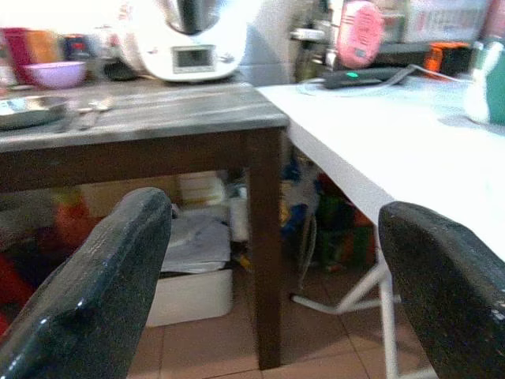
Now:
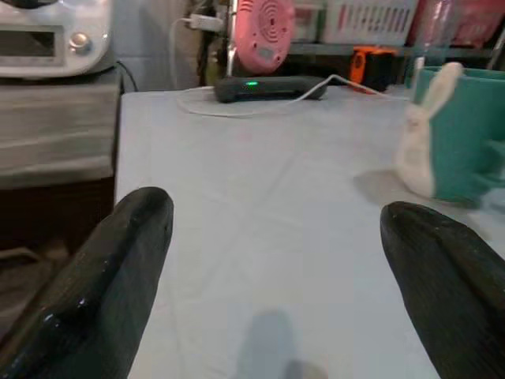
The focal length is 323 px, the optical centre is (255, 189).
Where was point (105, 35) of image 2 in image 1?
[243, 49]
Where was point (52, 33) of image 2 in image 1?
[206, 50]
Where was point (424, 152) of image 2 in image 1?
[482, 96]
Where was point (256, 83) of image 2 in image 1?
[355, 74]
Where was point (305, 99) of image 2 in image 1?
[393, 84]
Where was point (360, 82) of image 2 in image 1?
[436, 70]
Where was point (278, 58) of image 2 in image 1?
[371, 56]
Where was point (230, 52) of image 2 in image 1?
[330, 54]
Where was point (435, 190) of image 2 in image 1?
[490, 118]
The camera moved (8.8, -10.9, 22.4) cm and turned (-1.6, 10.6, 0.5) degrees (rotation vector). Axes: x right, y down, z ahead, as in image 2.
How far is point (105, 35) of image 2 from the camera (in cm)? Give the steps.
Same point in image 1: (243, 49)
Lens distortion: small
Without the rotation = (243, 49) rotated by (1.6, -10.6, -0.5) degrees = (180, 35)
Shift in x = 180 - 105 = 75 px
Pixels from centre = 180 - 255 = -75 px
Depth = (focal length · move right - pixels from centre · move ahead) / shift = (323 · 8.8 - (-75) · 22.4) / 75 = (2842.4 - (-1680)) / 75 = 4522.4 / 75 = 60.3 cm
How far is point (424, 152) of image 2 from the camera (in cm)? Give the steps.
Same point in image 1: (482, 96)
Lens distortion: small
Without the rotation = (482, 96) rotated by (1.6, -10.6, -0.5) degrees = (403, 95)
Shift in y = 95 - 152 = -57 px
Pixels from centre = 95 - 189 = -94 px
Depth = (focal length · move down - pixels from centre · move ahead) / shift = (323 · (-10.9) - (-94) · 22.4) / (-57) = (-3520.7 - (-2105.6)) / (-57) = -1415.1 / (-57) = 24.8 cm
